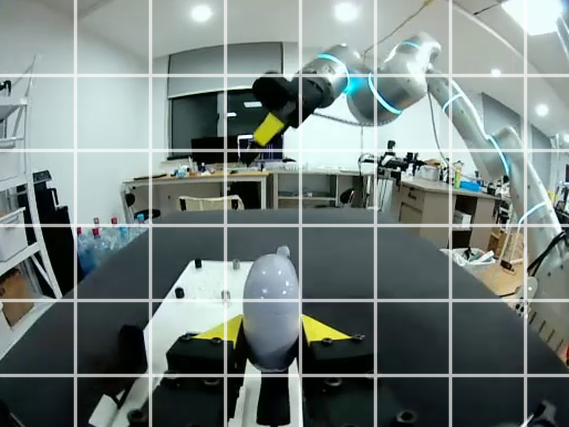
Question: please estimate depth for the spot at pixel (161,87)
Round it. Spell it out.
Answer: two hundred sixty-one centimetres

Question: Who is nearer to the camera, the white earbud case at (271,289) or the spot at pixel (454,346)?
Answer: the white earbud case at (271,289)

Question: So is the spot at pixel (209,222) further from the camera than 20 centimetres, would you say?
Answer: yes

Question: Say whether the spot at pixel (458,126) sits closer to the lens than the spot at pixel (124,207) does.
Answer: yes

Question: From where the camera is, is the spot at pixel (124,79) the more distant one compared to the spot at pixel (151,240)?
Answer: yes

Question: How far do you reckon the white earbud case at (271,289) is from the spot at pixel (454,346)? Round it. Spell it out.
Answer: twenty-three centimetres

